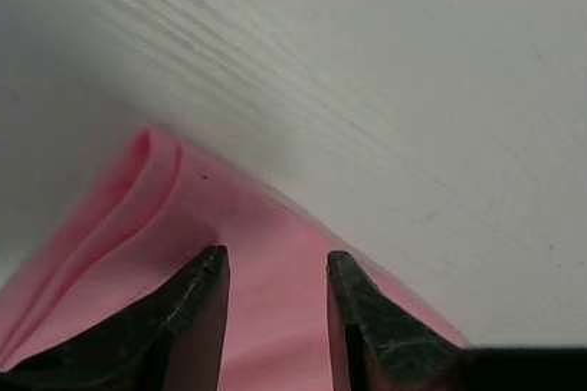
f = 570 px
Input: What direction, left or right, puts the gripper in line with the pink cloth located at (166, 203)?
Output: left
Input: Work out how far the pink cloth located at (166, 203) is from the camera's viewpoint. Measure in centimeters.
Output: 14.9
